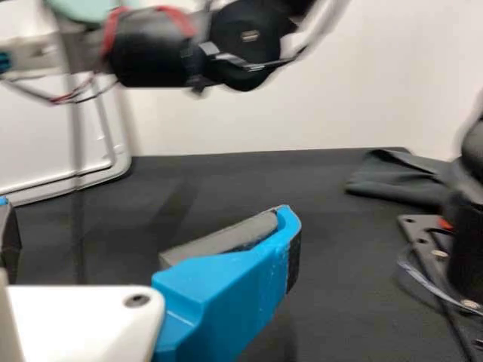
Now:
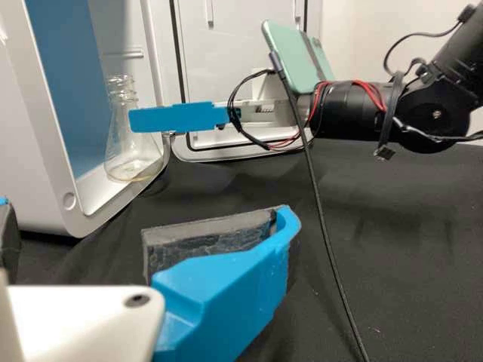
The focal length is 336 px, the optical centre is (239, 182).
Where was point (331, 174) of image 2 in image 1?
[138, 197]
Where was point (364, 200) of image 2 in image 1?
[157, 217]
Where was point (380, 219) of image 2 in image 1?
[163, 232]
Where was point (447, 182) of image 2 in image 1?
[232, 187]
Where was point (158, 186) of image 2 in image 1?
out of view
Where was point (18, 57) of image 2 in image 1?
out of view
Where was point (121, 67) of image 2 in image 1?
out of view
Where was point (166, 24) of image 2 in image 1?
out of view
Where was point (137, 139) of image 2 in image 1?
out of view
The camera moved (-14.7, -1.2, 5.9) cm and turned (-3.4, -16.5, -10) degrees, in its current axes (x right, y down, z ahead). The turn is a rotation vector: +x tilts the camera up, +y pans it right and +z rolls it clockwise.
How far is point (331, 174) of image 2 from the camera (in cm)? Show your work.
Match in image 1: (138, 197)
Lens distortion: small
With the camera's turn undone = (138, 197) rotated by (3.4, 16.5, 10) degrees = (238, 168)
Disparity in x = 238 − 331 = -93 px
Pixels from centre = 238 − 239 = -1 px
Depth = (focal length × move right − pixels from centre × move ahead) ÷ disparity = (336 × (-14.7) − (-1) × 5.9) ÷ (-93) = (-4939.2 − (-5.9)) ÷ (-93) = -4933.3 ÷ (-93) = 53.0 cm
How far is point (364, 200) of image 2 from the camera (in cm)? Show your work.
Match in image 1: (157, 217)
Lens distortion: small
With the camera's turn undone = (157, 217) rotated by (3.4, 16.5, 10) degrees = (252, 190)
Disparity in x = 252 − 364 = -112 px
Pixels from centre = 252 − 239 = 13 px
Depth = (focal length × move right − pixels from centre × move ahead) ÷ disparity = (336 × (-14.7) − 13 × 5.9) ÷ (-112) = (-4939.2 − 76.7) ÷ (-112) = -5015.9 ÷ (-112) = 44.8 cm
